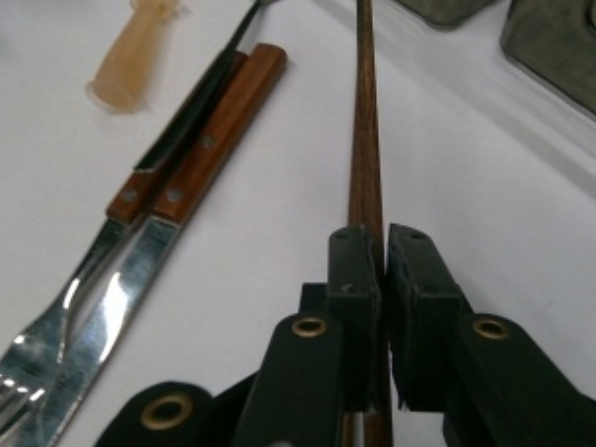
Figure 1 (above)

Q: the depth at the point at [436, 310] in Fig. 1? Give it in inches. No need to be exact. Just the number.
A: 3
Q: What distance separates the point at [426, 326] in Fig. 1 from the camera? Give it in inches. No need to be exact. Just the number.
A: 3
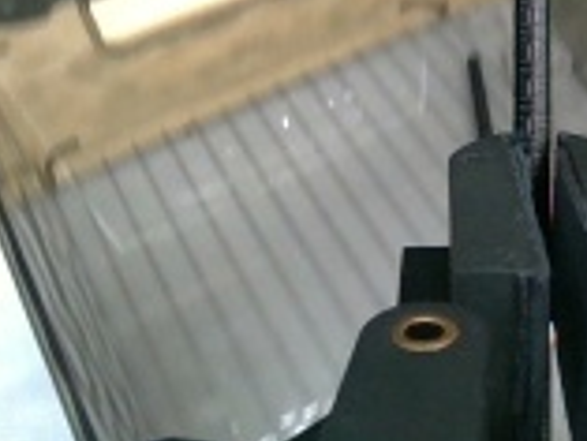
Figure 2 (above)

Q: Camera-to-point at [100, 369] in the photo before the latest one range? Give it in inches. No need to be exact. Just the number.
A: 6
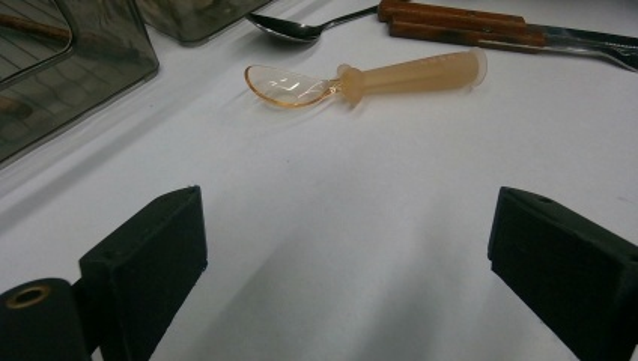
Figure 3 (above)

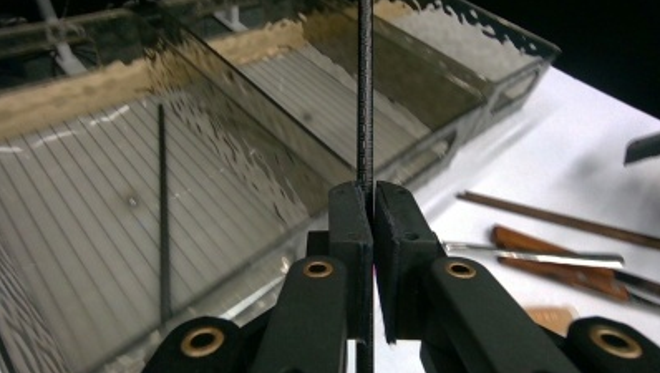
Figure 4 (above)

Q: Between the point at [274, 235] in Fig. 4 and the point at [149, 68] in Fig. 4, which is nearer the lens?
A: point at [274, 235] in Fig. 4
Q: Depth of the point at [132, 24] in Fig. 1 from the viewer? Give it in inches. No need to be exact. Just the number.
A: 9
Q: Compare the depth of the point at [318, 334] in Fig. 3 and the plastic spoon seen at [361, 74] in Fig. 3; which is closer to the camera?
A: point at [318, 334] in Fig. 3
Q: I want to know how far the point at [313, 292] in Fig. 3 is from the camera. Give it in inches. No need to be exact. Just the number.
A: 5
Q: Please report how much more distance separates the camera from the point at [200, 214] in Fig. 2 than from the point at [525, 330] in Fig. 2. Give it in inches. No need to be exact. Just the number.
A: 7
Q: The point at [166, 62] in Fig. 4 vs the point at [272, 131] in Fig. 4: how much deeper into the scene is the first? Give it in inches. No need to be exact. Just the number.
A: 2
